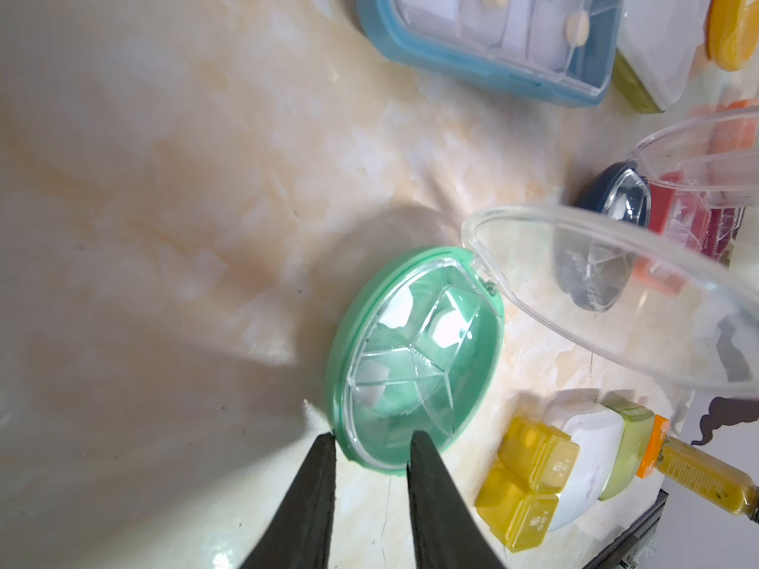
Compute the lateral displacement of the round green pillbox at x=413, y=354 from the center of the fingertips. 15 millimeters right.
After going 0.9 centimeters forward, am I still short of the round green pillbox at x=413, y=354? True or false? True.
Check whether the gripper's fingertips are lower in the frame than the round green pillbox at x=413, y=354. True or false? True.
